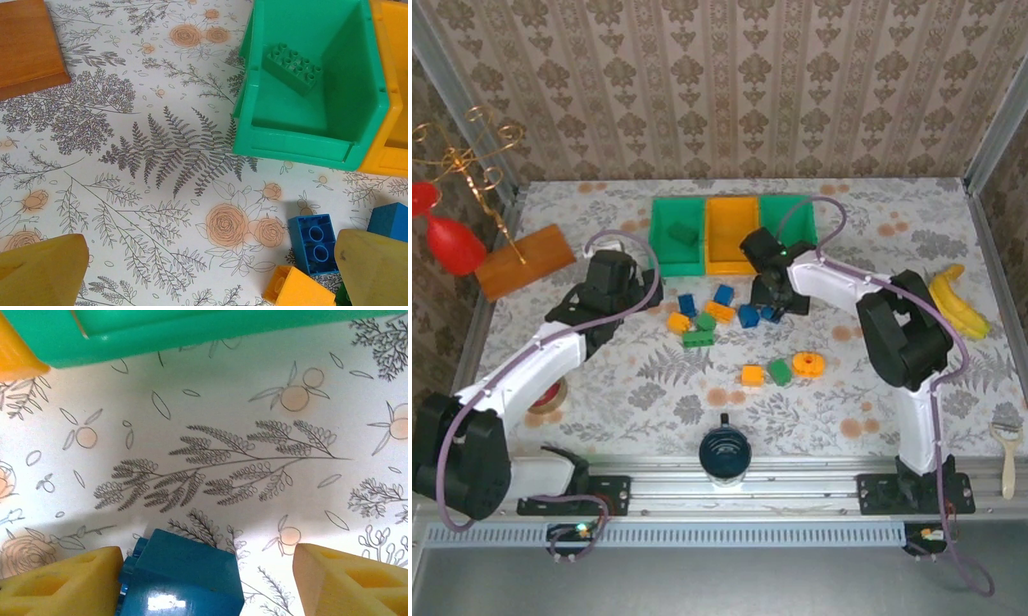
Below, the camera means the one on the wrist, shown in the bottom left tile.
Input: Camera-to-blue lego at pixel (181, 581) range? In centimeters, please.
Output: 8.2
Input: sideways offset the blue lego at pixel (181, 581) vs gripper
In centimeters, please.
Output: left: 0.9
